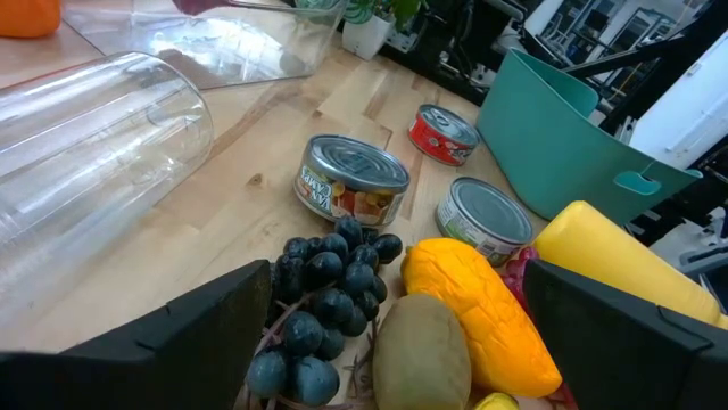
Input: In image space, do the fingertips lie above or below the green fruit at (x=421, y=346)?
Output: above
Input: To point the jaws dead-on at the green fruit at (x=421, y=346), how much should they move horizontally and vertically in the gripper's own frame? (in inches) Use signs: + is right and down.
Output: [0.6, 2.6]
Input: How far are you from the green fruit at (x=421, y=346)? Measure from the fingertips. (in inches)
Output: 3.3
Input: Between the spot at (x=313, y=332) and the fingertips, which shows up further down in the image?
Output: the spot at (x=313, y=332)
